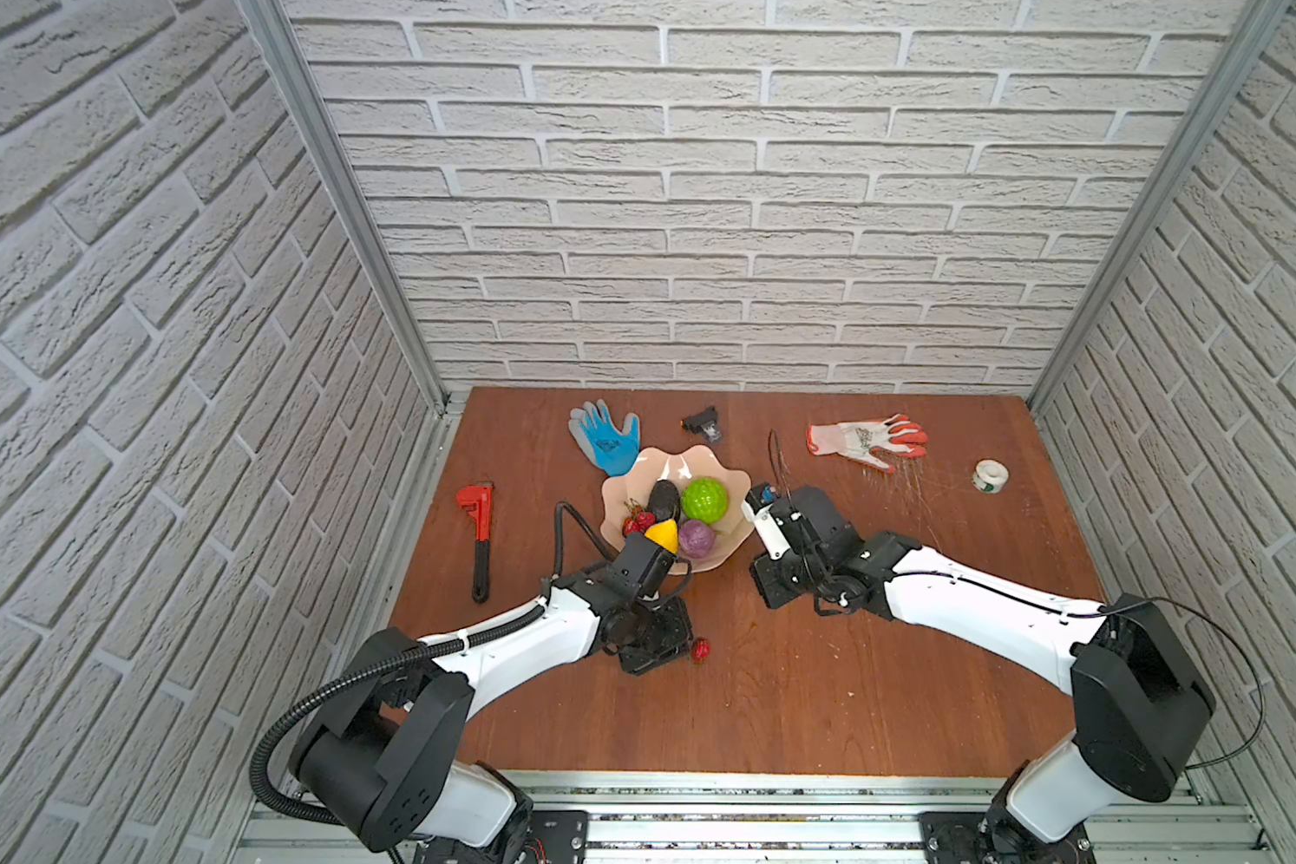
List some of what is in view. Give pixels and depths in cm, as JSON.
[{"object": "green bumpy fake fruit", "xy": [705, 500], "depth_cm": 99.4}, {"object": "blue work glove", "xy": [612, 451], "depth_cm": 114.4}, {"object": "white red work glove", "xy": [869, 441], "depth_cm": 117.7}, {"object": "black small relay part", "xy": [706, 422], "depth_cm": 118.7}, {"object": "white tape roll", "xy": [991, 475], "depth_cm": 110.5}]
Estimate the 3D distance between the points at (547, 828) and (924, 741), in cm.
49.7
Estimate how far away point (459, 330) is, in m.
1.159
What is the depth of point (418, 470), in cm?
118.2
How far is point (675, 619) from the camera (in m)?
0.793
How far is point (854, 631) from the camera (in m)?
0.940
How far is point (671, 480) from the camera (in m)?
1.078
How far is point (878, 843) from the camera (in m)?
0.772
